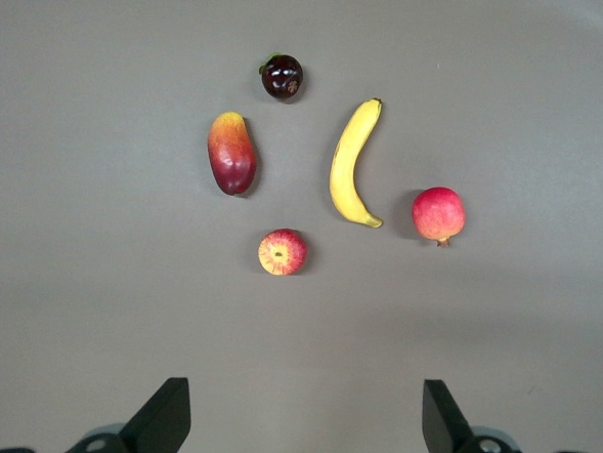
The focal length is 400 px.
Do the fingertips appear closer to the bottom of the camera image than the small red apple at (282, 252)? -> yes
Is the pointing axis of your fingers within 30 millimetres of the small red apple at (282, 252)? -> no
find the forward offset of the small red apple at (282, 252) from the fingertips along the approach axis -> 41.9 centimetres
